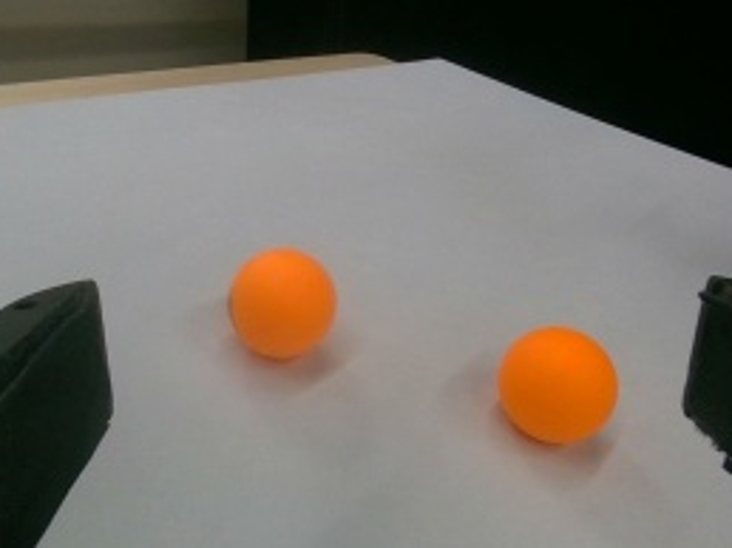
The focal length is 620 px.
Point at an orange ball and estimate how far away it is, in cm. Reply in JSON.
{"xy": [557, 379], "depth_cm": 20.1}
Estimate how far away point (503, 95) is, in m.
0.591
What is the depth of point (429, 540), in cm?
18.0
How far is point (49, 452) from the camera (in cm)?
7.2
